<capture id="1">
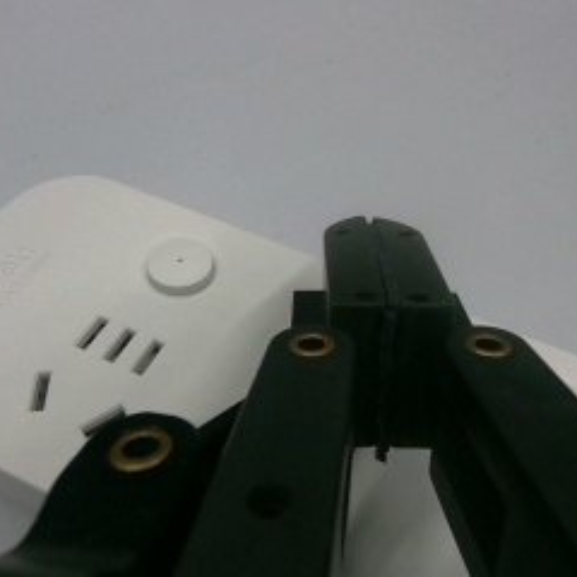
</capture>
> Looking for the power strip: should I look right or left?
Left.
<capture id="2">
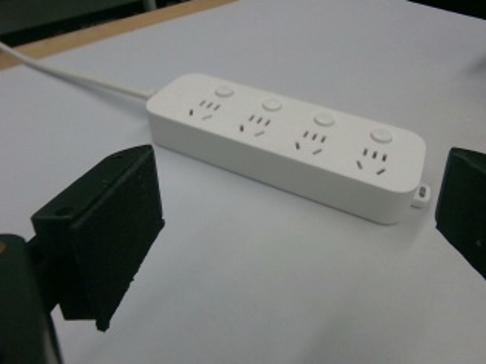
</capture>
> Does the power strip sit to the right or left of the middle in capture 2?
Right.
